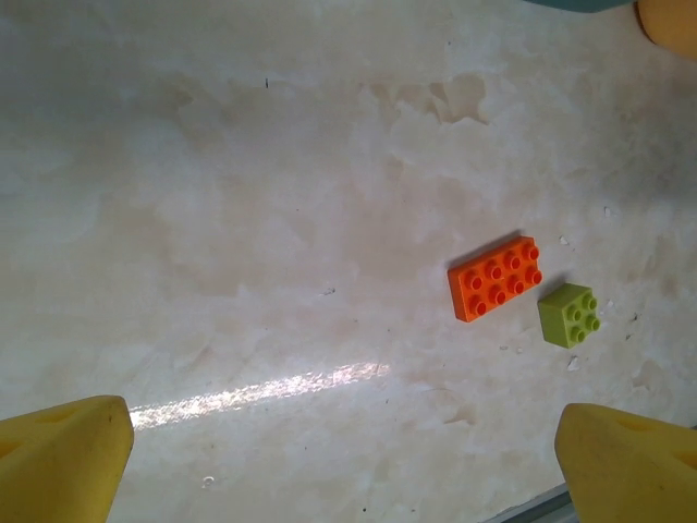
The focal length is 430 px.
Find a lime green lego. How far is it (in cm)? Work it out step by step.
Location: (567, 309)
Edge pixels: (564, 285), (575, 345)
Span in the image = sqrt((575 - 564)^2 + (345 - 285)^2) = 61 px
Physical span ≈ 4.2 cm
Depth = focal length * physical span / span in the image = 430 * 4.2 / 61 = 29.6 cm
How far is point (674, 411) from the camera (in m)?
0.405
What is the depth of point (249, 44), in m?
0.180
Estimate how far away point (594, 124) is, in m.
0.291
